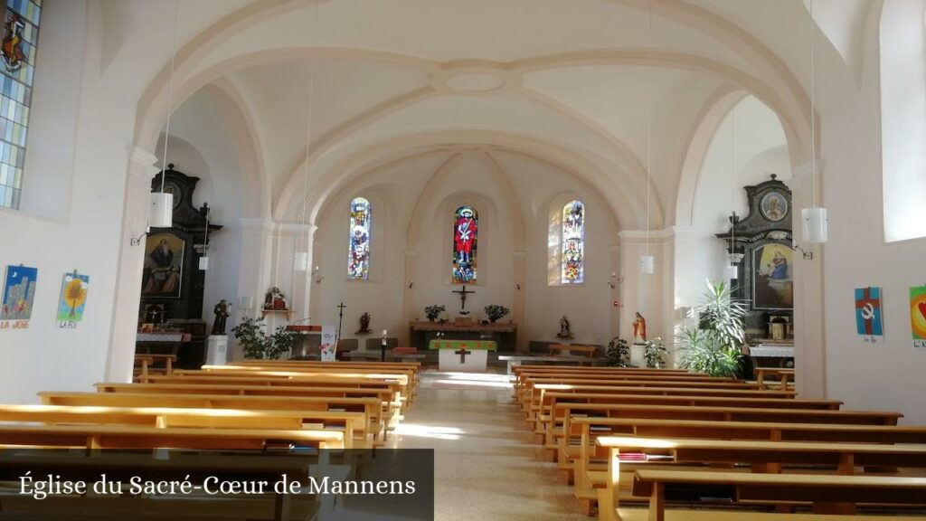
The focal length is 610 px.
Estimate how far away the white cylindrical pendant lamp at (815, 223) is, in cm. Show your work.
Edge pixels: (814, 207), (814, 243)
Actual size ~ 39.2 cm
Size in the image = 243 - 207 = 36 px
Distance = focal length * actual size / size in the image = 610 * 39.2 / 36 = 664.2 cm
